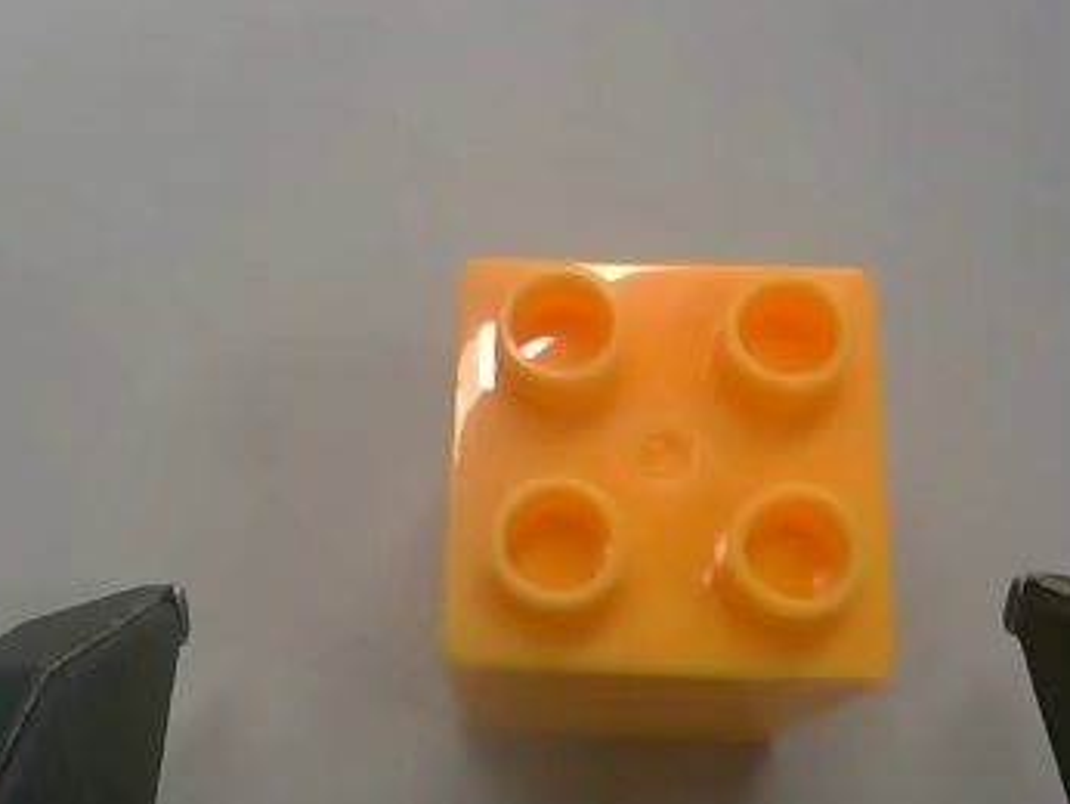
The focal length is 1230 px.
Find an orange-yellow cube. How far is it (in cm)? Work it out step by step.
Position in the image: (669, 499)
Edges: (447, 499), (886, 506)
Apparent span = √((886 − 447)² + (506 − 499)²) = 439 px
Real span ≈ 3.3 cm
Distance from the camera = focal length × real span ÷ apparent span = 1230 × 3.3 ÷ 439 = 9.2 cm
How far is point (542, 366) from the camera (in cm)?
9.4
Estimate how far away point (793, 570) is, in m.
0.092
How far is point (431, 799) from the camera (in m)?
0.113
